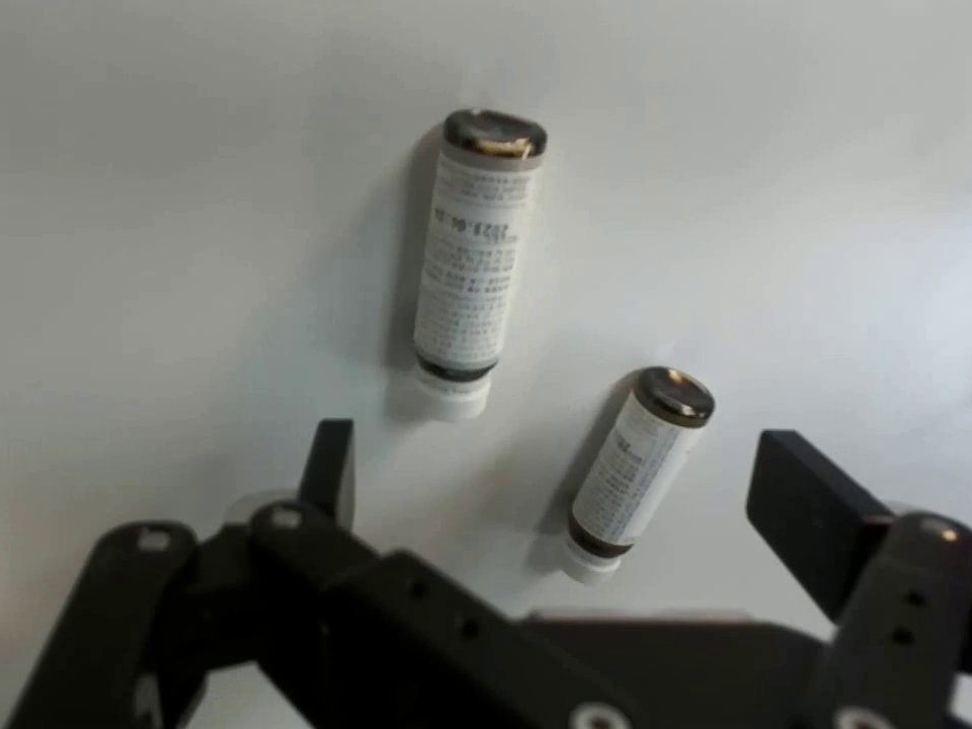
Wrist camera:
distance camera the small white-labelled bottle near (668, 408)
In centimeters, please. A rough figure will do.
Roughly 22 cm from the viewpoint.
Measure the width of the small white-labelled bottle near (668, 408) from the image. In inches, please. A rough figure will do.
Around 1 in, I'd say.
